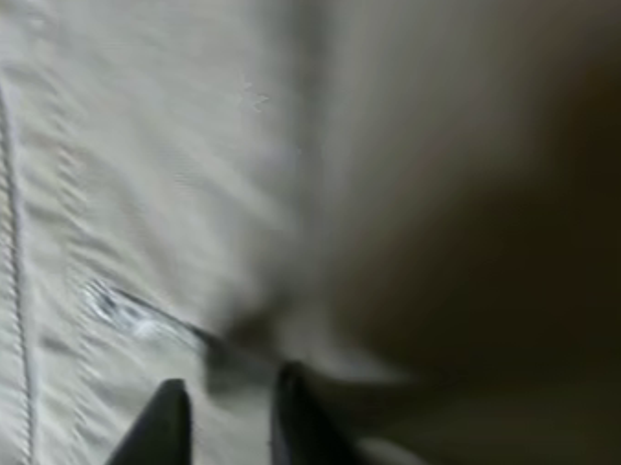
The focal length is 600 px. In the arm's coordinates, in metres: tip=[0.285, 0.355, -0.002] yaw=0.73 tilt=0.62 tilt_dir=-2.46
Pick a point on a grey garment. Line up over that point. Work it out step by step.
Grey garment: at (373, 125)
Spot straight below the gripper: (247, 404)
Error right in the image ≈ 0.016 m
Error up in the image ≈ 0.050 m
Image right, in the arm's axes = (cos(yaw), sin(yaw)) = (cos(0.73), sin(0.73)) = (0.745, 0.667)
Image up, in the arm's axes = (-sin(yaw), cos(yaw)) = (-0.667, 0.745)
Move = error right * image right + error up * image up = 0.016 * (0.745, 0.667) + 0.050 * (-0.667, 0.745) = (-0.021, 0.048) m
Target = tip + move = (0.285, 0.355) + (-0.021, 0.048) = (0.264, 0.403) m
Length of the move = sqrt((-0.021)^2 + 0.048^2) = 0.052 m
Lined up already (within 0.02 m)? 0.052 >= 0.02, so no
